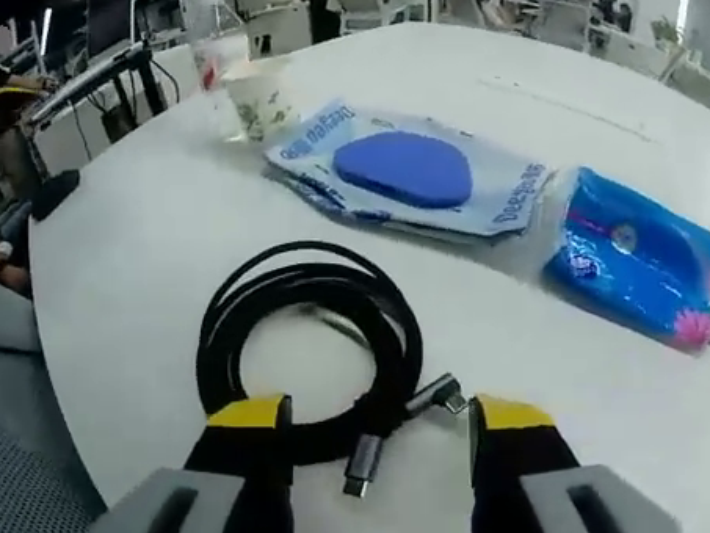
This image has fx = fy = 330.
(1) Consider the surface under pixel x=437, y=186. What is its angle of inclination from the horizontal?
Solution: Around 4°.
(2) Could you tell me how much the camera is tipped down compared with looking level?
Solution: Around 48°.
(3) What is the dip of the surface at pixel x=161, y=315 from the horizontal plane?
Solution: Around 0°.
